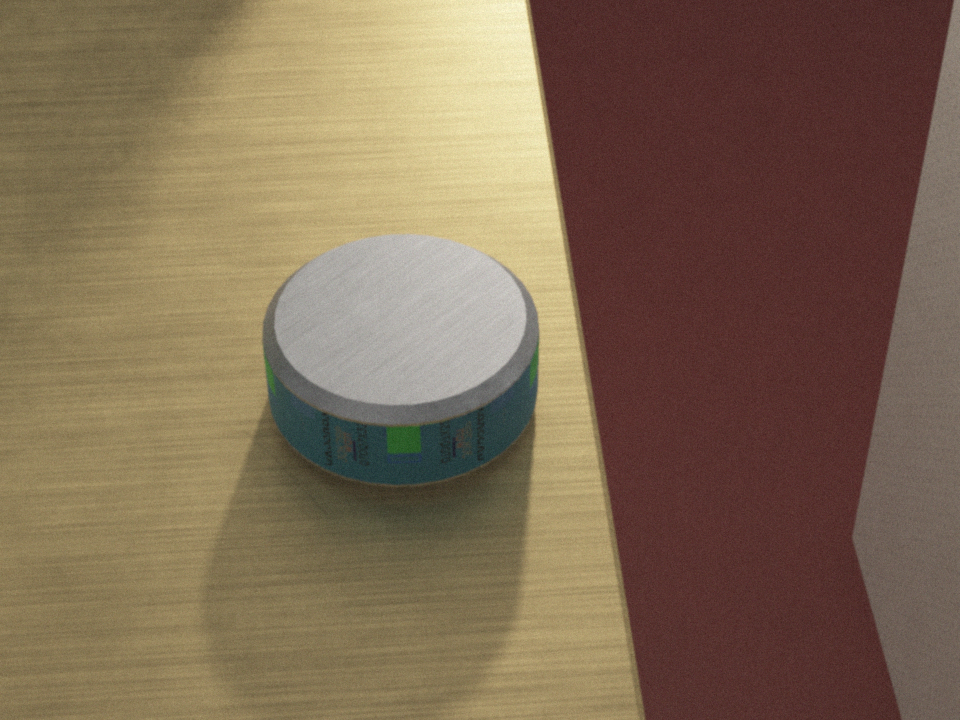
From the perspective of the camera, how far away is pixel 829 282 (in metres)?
1.913

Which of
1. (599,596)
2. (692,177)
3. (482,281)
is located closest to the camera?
(599,596)

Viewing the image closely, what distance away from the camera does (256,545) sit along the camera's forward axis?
1.951 ft

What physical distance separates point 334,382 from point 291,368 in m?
0.015

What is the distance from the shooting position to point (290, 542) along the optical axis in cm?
59.5

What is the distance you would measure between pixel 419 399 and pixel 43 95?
0.812 feet

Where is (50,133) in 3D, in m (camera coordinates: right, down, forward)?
(-0.158, -0.083, 0.738)

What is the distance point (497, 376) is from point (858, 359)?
1286 millimetres

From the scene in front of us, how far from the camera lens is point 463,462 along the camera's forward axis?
605 mm

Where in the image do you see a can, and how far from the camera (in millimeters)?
[401, 360], 601 millimeters

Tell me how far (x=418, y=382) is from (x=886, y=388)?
100.4 centimetres

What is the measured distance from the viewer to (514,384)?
60.1cm

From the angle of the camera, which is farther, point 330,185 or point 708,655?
point 708,655

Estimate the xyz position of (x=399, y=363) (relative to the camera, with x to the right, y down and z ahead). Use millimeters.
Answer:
(-24, 1, 600)

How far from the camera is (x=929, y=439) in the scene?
4.687ft

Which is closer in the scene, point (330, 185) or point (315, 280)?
point (315, 280)

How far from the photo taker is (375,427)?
0.589 meters

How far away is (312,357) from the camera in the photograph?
602 mm
